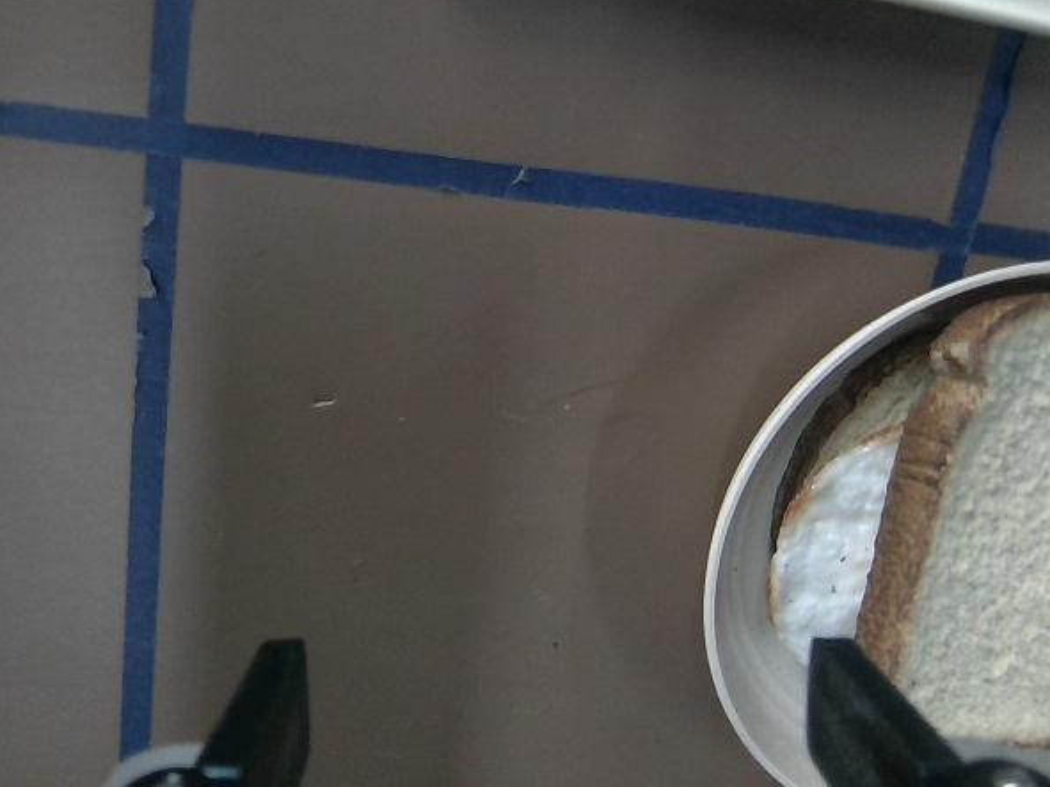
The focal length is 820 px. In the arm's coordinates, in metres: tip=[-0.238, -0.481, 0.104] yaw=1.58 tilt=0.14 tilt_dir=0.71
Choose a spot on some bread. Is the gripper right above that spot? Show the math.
Bread: pixel (953, 622)
Where the gripper would land: (497, 472)
Gap right in the picture ≈ 0.128 m
Gap up in the picture ≈ -0.036 m
Picture right, in the arm's axes = (cos(yaw), sin(yaw)) = (cos(1.58), sin(1.58)) = (-0.009, 1.000)
Picture up, in the arm's axes = (-sin(yaw), cos(yaw)) = (-1.000, -0.009)
Move = gap right × picture right + gap up × picture up = 0.128 × (-0.009, 1.000) + (-0.036) × (-1.000, -0.009) = (0.035, 0.128) m
Goal = tip + move = (-0.238, -0.481) + (0.035, 0.128) = (-0.203, -0.353) m
Length of the move = √(0.035² + 0.128²) = 0.133 m
Lined up (within 0.02 m)? 0.133 ≥ 0.02, so no
